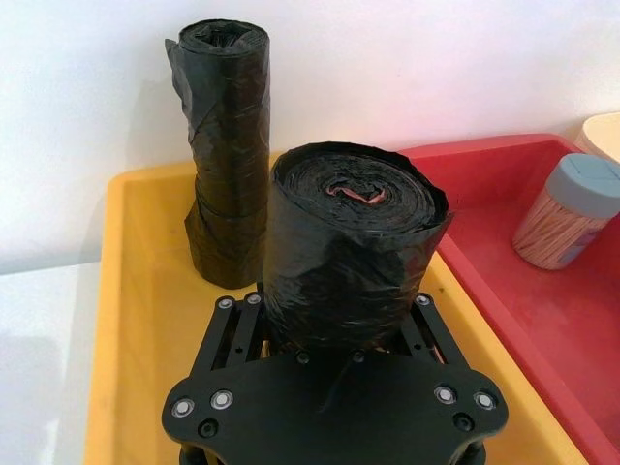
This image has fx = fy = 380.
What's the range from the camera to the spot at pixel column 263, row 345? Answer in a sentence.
I'd estimate 5.6 in.
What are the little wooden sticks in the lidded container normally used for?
Picking teeth or spearing food
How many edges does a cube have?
12
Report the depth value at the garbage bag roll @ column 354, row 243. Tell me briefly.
Depth: 3.7 in.
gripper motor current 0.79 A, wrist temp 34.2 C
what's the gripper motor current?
0.79 A
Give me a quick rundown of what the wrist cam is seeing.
A black gripper is over a yellow bin, with a thick roll of black plastic at its jaws and a thinner black roll standing behind it. Next to it is a red bin holding a clear container of thin wooden sticks with a grey lid. The wall behind is white.
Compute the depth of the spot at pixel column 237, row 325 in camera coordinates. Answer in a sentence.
Its depth is about 5.4 in.
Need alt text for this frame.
A robot gripper at a black plastic roll above a yellow bin, beside a red bin.
